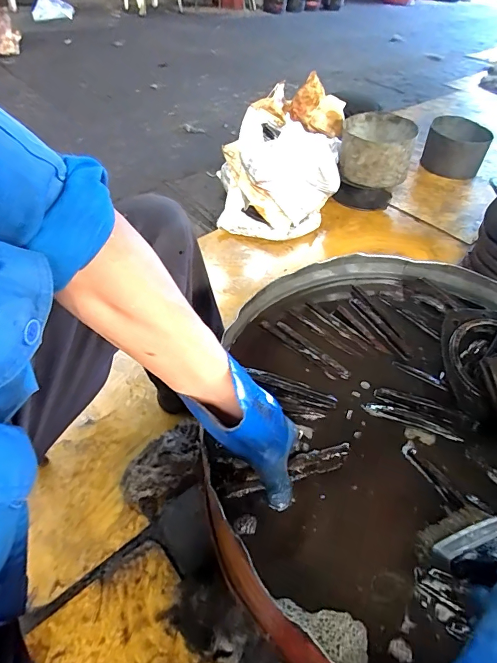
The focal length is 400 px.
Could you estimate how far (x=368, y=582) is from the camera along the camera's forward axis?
427 millimetres

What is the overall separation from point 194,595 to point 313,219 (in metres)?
1.180

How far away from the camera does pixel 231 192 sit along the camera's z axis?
145.0 cm

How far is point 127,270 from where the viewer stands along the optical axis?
352mm

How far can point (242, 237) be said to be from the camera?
141.6cm

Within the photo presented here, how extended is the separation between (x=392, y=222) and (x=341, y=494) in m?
1.288

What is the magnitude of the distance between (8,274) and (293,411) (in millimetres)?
374

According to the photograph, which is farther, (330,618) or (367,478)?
(367,478)

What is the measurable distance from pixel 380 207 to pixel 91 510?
1427 mm

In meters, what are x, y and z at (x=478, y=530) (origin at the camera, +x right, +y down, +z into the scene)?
(0.196, 0.167, 0.344)

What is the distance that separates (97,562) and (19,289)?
0.673 metres

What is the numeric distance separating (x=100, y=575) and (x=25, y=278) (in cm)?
68.2

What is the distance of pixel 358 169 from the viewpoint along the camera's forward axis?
144.0 cm

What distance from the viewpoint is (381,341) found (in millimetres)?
623

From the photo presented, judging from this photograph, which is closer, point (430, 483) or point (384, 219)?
point (430, 483)

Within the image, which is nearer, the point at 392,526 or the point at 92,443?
the point at 392,526

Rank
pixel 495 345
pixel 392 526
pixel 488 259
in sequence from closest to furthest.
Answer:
pixel 392 526
pixel 495 345
pixel 488 259

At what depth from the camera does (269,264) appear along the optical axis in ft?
4.503

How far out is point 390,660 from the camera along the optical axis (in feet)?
1.262

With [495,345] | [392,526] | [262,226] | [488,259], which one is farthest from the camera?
[262,226]

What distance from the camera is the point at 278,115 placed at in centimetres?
152.8

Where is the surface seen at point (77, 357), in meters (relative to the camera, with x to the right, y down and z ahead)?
(-0.206, 0.028, 0.505)

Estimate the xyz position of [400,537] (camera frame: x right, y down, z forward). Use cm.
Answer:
(16.9, 22.3, 45.2)
